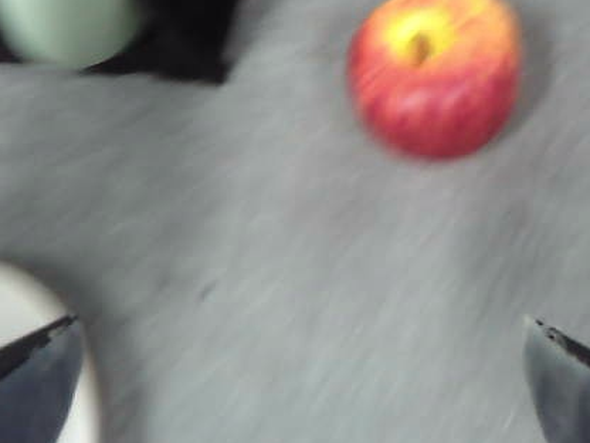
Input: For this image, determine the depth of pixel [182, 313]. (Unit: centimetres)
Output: 32.1 centimetres
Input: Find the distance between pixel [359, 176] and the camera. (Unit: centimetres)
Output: 31.4 centimetres
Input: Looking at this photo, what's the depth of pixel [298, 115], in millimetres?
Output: 334 millimetres
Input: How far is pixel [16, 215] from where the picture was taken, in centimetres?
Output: 36.8 centimetres
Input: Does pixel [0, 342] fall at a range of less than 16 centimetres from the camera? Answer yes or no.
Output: no
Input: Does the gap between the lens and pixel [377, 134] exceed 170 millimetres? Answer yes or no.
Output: yes
